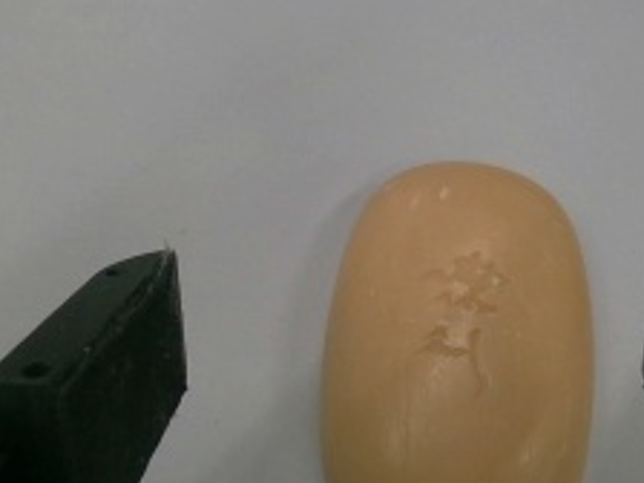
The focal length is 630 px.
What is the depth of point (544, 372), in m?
0.124
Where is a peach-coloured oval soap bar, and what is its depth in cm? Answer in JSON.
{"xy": [461, 334], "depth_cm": 12.7}
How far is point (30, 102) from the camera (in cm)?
19.1
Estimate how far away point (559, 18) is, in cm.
19.8
